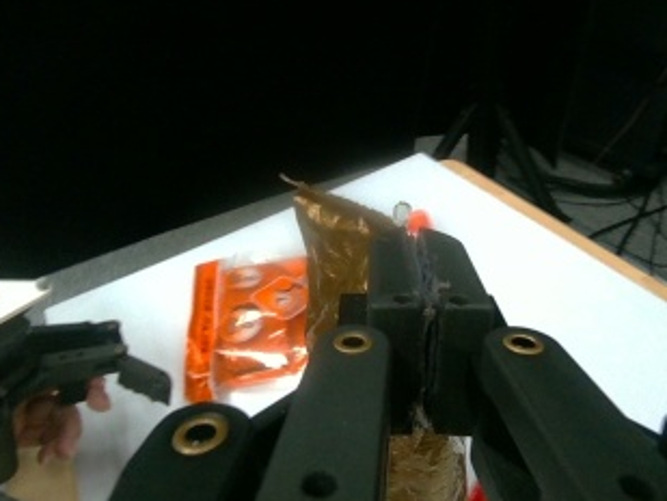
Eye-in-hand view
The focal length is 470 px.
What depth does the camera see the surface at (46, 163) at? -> About 972 millimeters
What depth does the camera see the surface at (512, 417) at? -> About 61 millimeters
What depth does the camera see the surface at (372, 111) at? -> About 1383 millimeters
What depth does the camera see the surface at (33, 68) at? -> About 886 millimeters
